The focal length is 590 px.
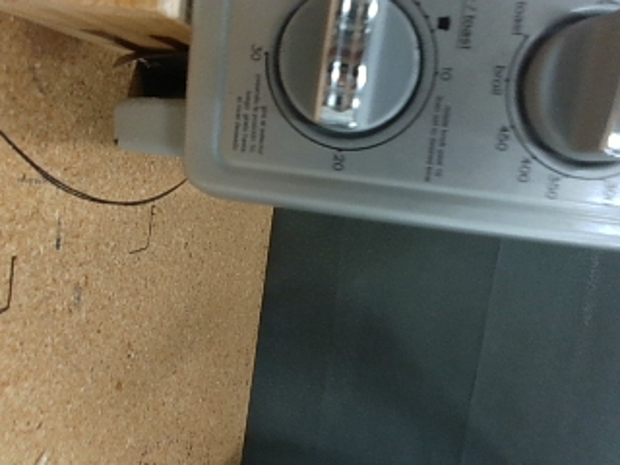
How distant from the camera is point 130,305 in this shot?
0.30 m

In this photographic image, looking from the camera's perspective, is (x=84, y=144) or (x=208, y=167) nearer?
(x=208, y=167)

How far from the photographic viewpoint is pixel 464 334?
50.1cm

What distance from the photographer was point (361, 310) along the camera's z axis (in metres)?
0.52

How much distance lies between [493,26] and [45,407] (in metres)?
0.22

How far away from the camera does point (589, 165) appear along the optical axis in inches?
5.92

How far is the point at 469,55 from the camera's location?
14.9cm

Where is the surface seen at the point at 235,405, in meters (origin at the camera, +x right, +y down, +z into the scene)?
(-0.071, 0.149, 0.505)

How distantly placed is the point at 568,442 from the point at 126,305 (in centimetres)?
38.8

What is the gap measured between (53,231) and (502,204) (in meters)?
0.17

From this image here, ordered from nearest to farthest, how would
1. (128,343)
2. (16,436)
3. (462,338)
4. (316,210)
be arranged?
(316,210) < (16,436) < (128,343) < (462,338)

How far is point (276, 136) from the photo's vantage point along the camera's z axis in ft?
0.51

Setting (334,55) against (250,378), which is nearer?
(334,55)

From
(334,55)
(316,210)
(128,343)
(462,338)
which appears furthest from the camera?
(462,338)

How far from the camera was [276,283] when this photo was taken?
1.757 feet

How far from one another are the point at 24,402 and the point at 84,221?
0.239ft

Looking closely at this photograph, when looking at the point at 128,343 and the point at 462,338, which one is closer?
the point at 128,343

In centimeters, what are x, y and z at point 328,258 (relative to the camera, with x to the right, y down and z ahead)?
(0.8, 2.5, 52.1)

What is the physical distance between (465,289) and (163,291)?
0.27 meters

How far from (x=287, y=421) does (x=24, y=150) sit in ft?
1.34

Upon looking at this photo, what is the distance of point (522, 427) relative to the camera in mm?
502

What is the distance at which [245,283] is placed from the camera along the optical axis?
1.571 feet

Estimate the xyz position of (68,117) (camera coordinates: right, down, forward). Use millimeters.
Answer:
(-94, -43, 225)
